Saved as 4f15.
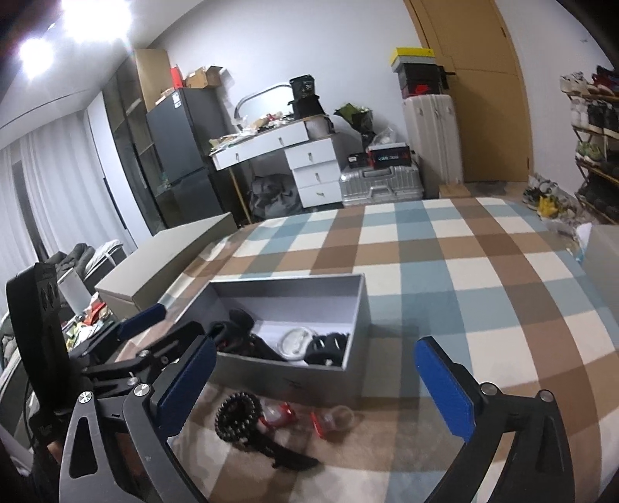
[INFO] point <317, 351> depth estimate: 17.1 cm
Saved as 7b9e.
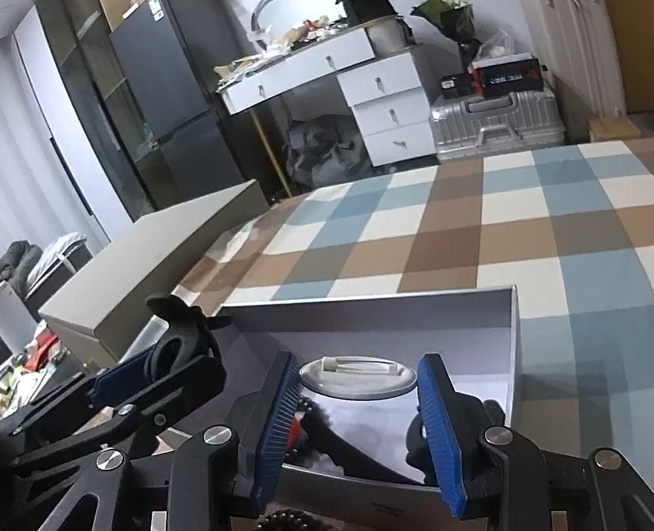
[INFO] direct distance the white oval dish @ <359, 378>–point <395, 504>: 4.9 cm
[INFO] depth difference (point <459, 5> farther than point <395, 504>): 118.0 cm
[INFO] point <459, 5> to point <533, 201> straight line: 151.1 cm
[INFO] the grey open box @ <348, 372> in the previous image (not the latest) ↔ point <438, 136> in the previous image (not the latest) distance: 151.7 cm
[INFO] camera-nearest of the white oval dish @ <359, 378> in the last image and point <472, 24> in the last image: the white oval dish @ <359, 378> in the last image
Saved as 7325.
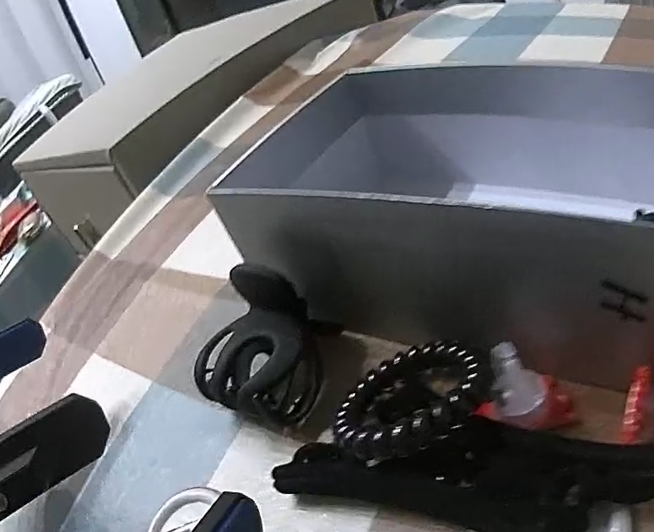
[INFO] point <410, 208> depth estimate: 13.7 cm
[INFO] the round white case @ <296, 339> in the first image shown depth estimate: 24.0 cm
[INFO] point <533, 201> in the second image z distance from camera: 31.8 cm
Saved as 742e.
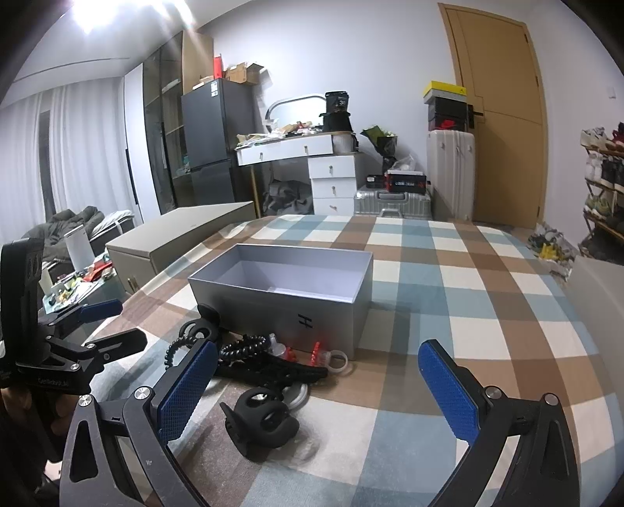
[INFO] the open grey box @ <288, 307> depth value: 20.4 cm
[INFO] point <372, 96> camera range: 155.7 cm
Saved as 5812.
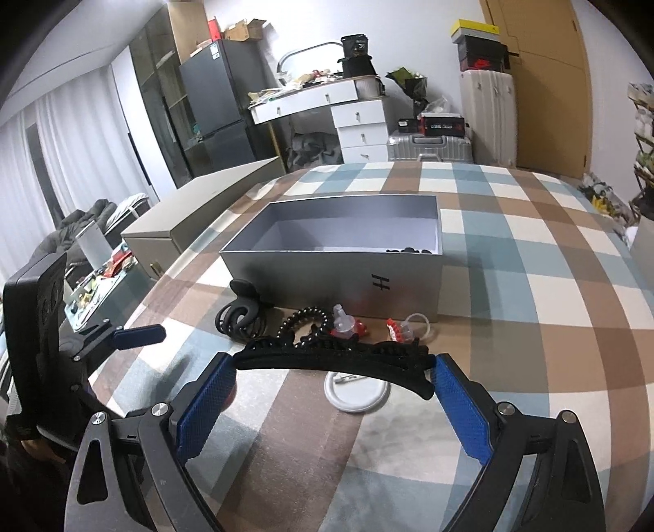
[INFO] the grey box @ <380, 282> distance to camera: 17.2 cm
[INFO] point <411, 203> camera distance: 21.9 cm
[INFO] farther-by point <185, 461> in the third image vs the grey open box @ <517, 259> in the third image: 5.4 cm
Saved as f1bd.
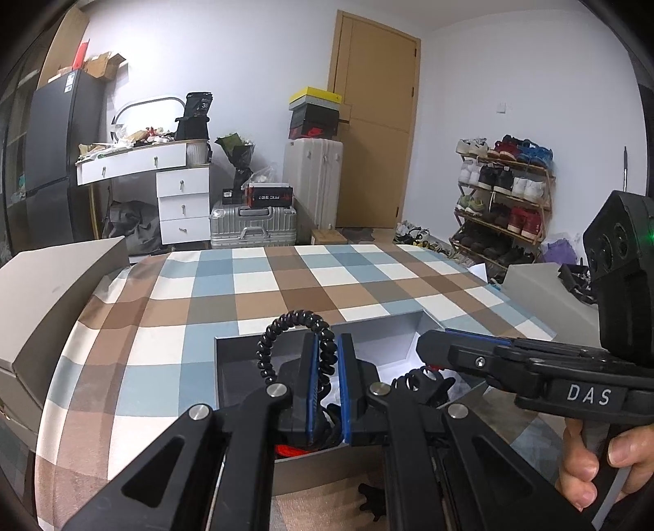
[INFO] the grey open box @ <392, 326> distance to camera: 21.5 cm
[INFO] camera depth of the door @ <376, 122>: 189.6 cm
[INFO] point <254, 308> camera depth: 30.9 cm
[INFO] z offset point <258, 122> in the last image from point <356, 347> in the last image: 134.7 cm
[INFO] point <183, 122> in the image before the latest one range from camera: 173.3 cm
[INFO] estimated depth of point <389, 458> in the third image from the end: 12.0 cm
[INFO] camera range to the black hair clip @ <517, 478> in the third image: 11.5 cm
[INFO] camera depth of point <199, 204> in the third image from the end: 203.6 cm
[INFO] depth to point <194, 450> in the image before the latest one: 6.1 cm
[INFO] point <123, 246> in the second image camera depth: 65.1 cm
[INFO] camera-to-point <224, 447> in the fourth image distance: 13.2 cm
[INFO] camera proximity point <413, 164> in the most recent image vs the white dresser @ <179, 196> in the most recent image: the white dresser @ <179, 196> in the most recent image
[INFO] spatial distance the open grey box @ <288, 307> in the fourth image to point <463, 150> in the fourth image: 156.1 cm
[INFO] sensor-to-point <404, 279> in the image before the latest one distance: 16.2 cm
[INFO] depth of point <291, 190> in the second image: 205.5 cm
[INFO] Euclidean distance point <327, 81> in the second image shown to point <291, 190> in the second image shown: 65.7 cm
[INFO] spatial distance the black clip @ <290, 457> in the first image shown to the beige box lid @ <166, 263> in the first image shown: 44.7 cm
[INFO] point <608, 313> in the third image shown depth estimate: 12.1 cm
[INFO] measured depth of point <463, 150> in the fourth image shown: 117.5 cm
